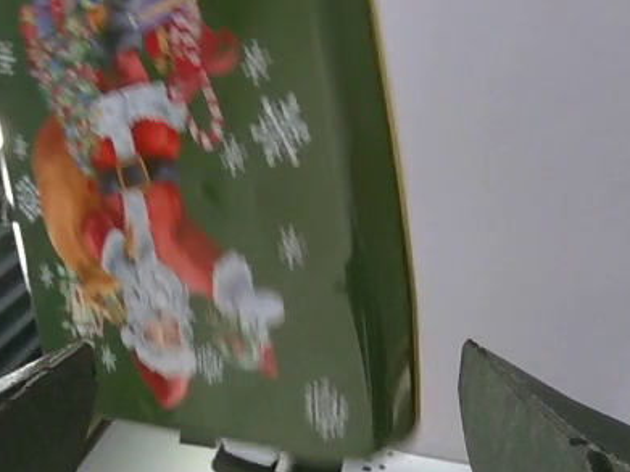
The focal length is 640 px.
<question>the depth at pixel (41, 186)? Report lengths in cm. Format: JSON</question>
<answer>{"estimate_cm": 24.6}</answer>
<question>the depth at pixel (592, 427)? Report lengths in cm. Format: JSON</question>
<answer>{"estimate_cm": 9.3}</answer>
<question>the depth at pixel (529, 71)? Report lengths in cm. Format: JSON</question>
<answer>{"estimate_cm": 68.0}</answer>
